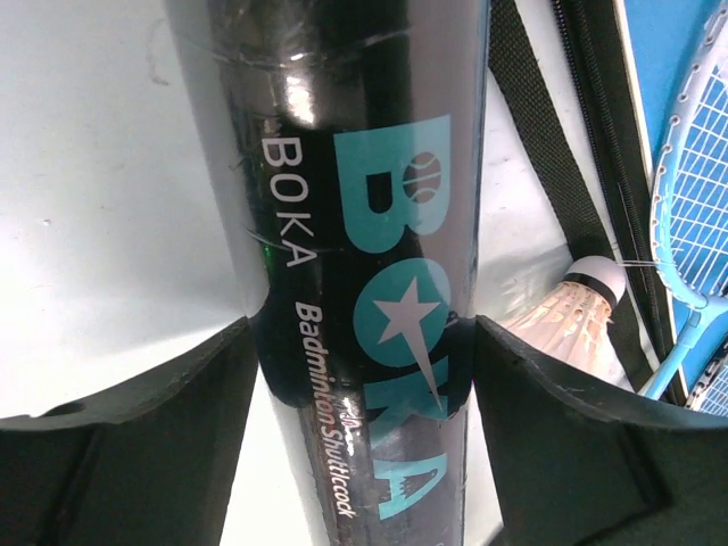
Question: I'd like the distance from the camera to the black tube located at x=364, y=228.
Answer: 3.5 inches

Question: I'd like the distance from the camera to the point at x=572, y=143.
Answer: 7.1 inches

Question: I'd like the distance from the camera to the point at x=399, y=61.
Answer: 3.0 inches

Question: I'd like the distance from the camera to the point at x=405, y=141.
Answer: 3.2 inches

